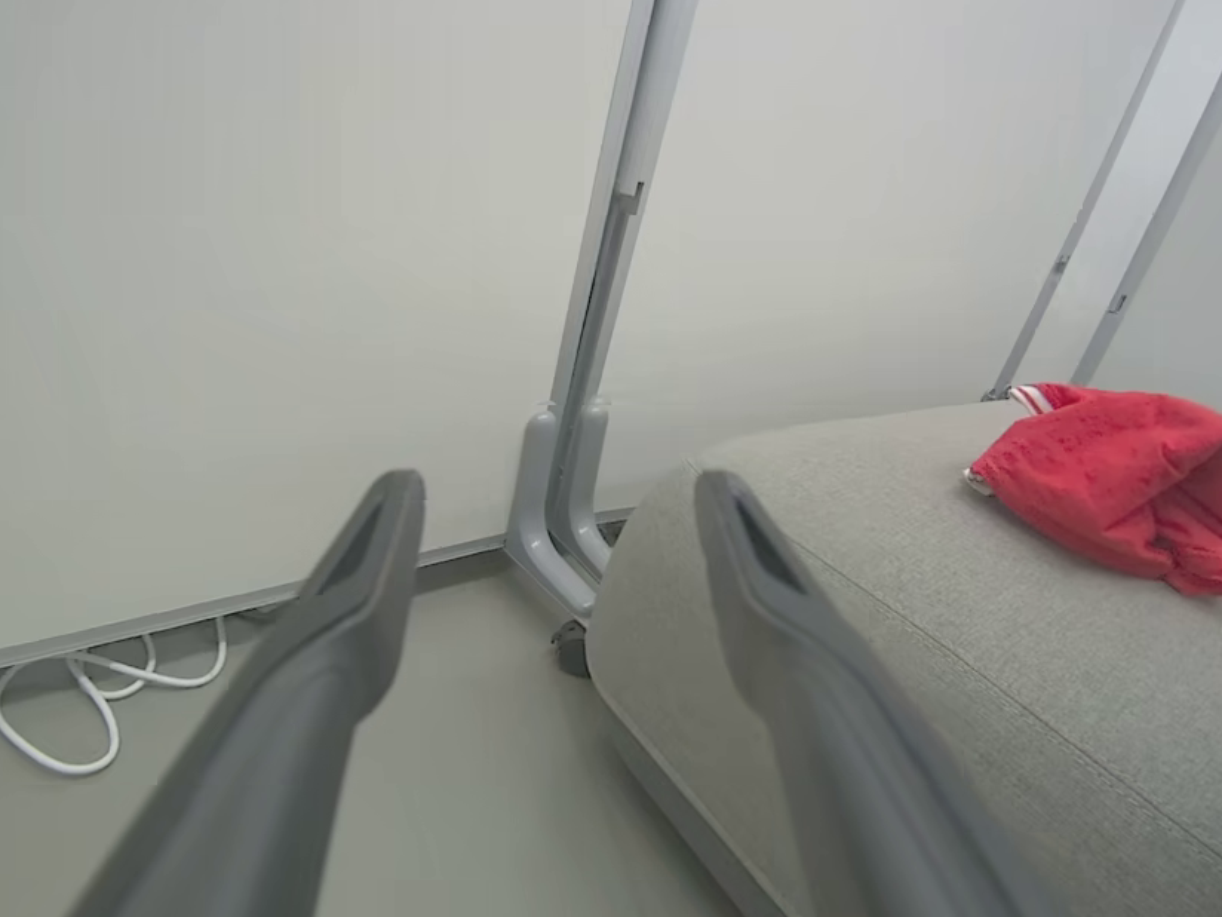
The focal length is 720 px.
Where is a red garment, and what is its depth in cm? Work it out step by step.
Pixel: (1148, 481)
Opposite edges: (1115, 567), (1173, 399)
Size in pixels = sqrt((1173 - 1115)^2 + (567 - 399)^2) = 178 px
Actual size: about 11.2 cm
Distance from the camera = focal length * actual size / size in pixels = 720 * 11.2 / 178 = 45.3 cm
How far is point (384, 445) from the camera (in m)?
0.714
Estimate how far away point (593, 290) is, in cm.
78.3
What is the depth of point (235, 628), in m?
0.753
